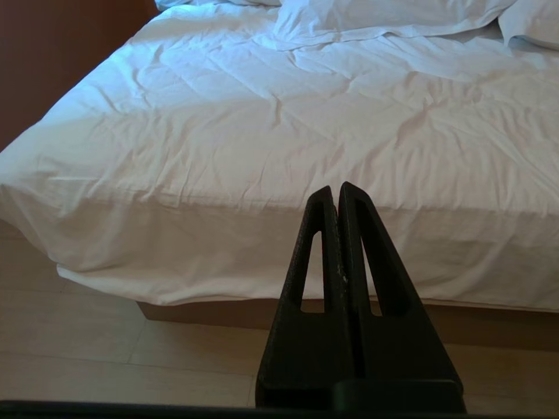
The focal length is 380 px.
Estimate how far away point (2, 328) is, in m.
1.205
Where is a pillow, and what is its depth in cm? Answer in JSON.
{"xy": [316, 22], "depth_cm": 107.5}
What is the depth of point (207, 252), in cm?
74.3
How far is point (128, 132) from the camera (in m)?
0.753
